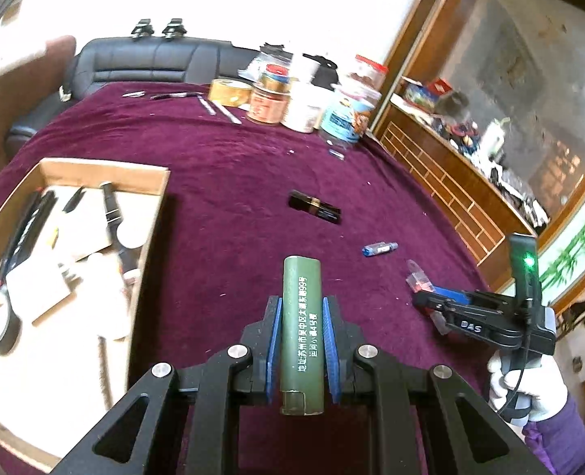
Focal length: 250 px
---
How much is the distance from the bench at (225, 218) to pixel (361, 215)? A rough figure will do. Approx. 212 millimetres
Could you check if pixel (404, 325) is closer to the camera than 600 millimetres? Yes
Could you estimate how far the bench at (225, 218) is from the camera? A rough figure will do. Approx. 280 millimetres
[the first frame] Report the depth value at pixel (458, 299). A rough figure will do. Approx. 245 millimetres
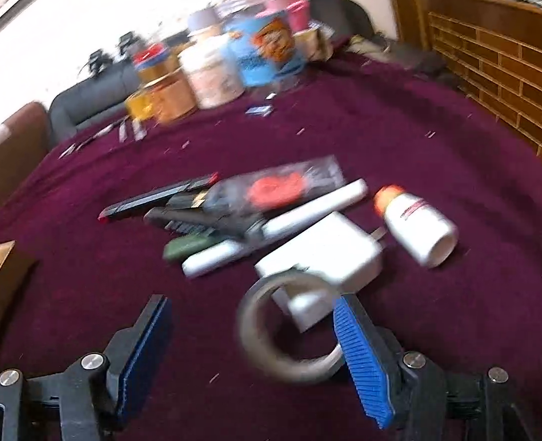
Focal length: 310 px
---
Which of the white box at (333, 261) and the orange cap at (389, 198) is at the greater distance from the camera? The orange cap
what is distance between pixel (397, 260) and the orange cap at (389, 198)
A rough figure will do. Approx. 43 millimetres
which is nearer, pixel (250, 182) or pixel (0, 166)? Pixel (250, 182)
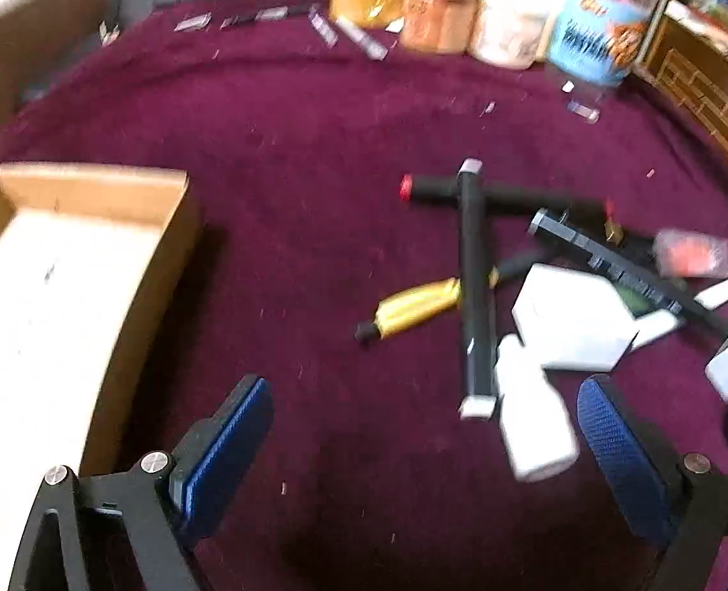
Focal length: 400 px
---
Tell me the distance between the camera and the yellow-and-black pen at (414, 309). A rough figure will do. Approx. 184 millimetres
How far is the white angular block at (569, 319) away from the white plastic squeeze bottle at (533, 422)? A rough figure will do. Approx. 51 millimetres
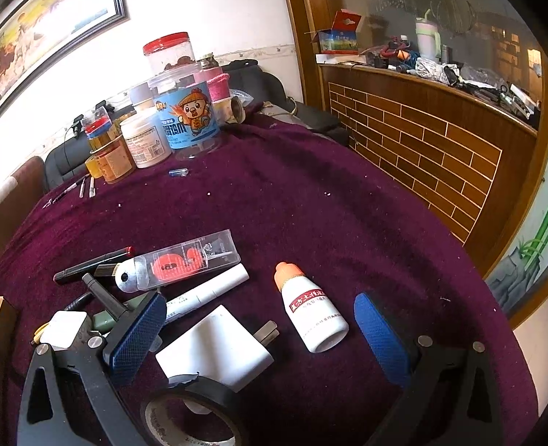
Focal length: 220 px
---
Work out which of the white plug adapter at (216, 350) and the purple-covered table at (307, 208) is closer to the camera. The white plug adapter
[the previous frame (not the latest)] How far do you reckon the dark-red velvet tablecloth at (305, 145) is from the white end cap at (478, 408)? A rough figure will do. Approx. 210 millimetres
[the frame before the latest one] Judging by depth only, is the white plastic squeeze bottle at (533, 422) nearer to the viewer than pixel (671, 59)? Yes
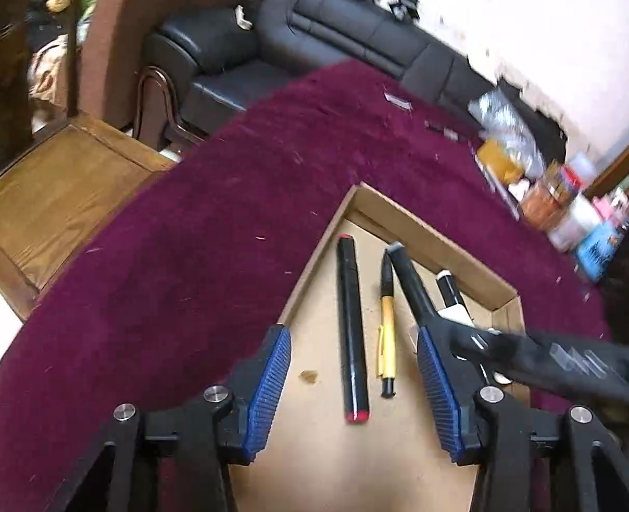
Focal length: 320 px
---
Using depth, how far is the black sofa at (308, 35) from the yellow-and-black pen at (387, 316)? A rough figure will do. Approx. 1411 millimetres
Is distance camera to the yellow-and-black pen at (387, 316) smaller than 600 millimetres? Yes
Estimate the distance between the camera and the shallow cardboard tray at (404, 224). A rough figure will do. Approx. 278 millimetres
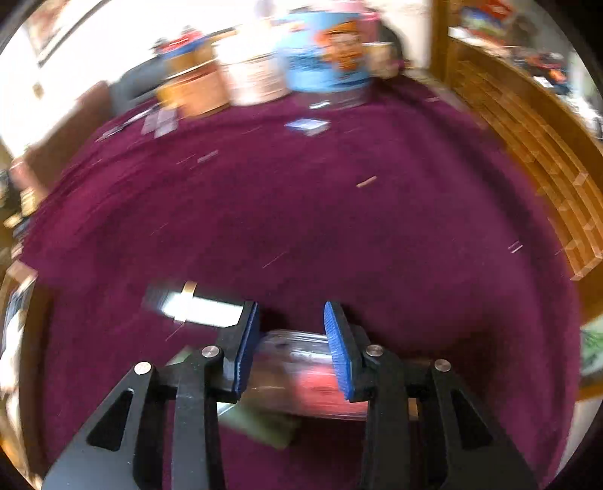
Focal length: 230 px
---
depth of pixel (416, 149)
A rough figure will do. Approx. 183 millimetres
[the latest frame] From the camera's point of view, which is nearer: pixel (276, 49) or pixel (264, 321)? Pixel (264, 321)
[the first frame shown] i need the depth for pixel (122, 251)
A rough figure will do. Approx. 184 millimetres
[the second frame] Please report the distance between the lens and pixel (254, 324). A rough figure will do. Approx. 144 millimetres
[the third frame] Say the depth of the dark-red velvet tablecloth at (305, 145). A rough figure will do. Approx. 265 millimetres
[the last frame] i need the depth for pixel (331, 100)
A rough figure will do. Approx. 228 millimetres
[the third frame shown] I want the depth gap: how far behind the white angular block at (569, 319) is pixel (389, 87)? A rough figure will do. Approx. 161 millimetres
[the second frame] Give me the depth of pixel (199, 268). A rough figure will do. Approx. 212 millimetres
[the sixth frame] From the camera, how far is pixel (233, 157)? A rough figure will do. Approx. 215 millimetres
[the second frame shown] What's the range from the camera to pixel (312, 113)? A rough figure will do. Approx. 361 millimetres
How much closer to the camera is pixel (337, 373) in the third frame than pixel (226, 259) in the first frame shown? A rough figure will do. 67 millimetres
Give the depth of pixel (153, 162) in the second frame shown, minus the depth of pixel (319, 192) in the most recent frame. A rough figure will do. 220 millimetres
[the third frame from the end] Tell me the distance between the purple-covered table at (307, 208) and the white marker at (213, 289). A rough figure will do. Approx. 122 millimetres
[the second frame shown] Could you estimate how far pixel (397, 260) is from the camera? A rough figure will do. Approx. 183 millimetres
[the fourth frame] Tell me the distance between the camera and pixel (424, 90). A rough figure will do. Approx. 502 millimetres
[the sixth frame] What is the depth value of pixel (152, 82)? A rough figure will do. Approx. 937 millimetres
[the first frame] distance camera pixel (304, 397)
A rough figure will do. Approx. 90 millimetres
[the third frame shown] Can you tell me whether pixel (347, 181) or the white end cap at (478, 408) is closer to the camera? The white end cap at (478, 408)
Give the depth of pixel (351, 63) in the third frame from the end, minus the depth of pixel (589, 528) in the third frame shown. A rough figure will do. 677 millimetres
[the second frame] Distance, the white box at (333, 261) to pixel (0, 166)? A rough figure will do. Approx. 1747 millimetres
